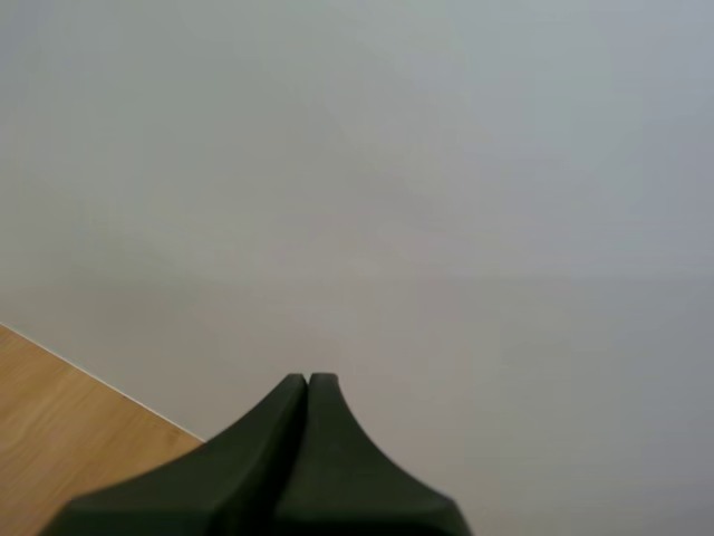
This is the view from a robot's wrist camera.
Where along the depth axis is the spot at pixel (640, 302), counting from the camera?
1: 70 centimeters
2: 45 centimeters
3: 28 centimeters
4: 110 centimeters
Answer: 3
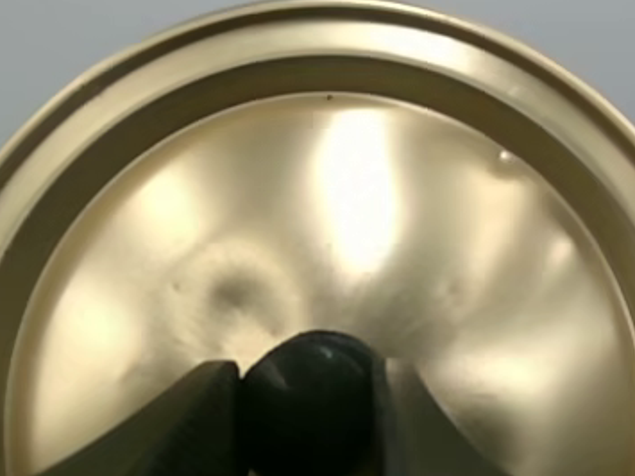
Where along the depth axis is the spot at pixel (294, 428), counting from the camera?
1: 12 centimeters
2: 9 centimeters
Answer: 1
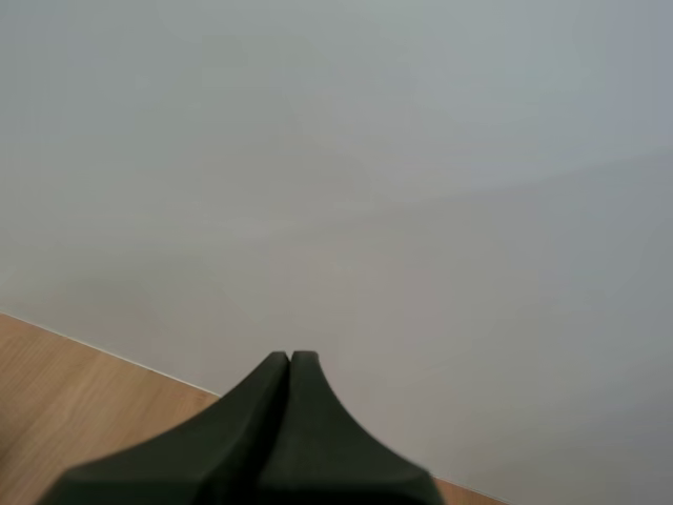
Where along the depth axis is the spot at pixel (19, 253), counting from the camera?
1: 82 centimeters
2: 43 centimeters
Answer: 2
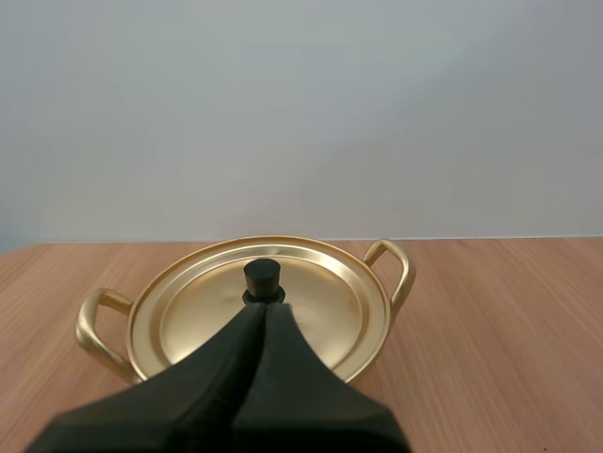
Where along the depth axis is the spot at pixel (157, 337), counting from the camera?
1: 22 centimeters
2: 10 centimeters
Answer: 1
